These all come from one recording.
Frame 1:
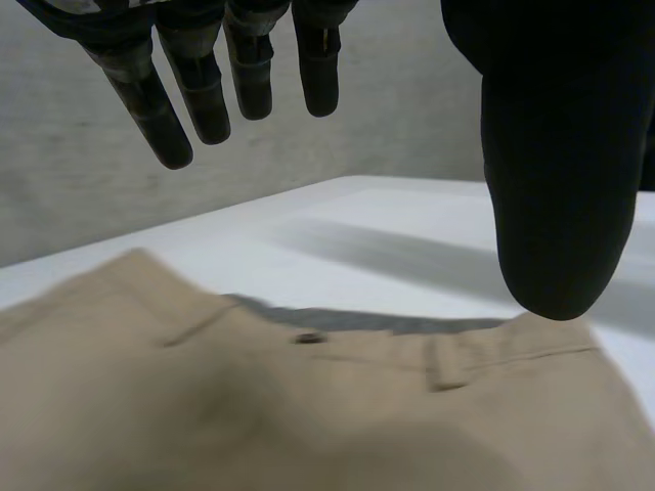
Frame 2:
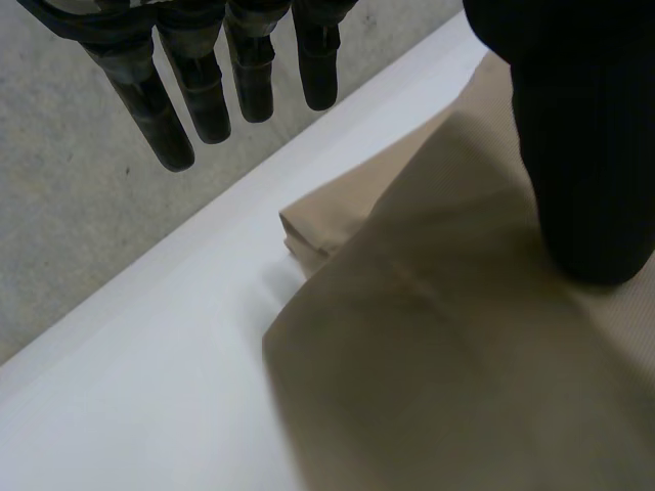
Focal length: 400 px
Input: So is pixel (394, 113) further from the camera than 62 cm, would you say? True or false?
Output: false
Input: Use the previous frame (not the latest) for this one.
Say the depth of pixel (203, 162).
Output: roughly 69 cm
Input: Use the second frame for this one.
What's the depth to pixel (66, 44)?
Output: roughly 47 cm
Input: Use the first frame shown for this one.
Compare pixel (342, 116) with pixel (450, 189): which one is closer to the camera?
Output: pixel (450, 189)
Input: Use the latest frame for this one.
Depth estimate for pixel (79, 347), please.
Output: roughly 39 cm
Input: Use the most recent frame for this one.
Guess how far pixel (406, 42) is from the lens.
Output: roughly 65 cm
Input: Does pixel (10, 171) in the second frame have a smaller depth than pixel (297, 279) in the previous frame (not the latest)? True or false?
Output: false
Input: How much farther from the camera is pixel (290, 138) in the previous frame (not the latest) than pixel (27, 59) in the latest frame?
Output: 35 cm
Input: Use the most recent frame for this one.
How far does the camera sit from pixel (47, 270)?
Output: roughly 51 cm
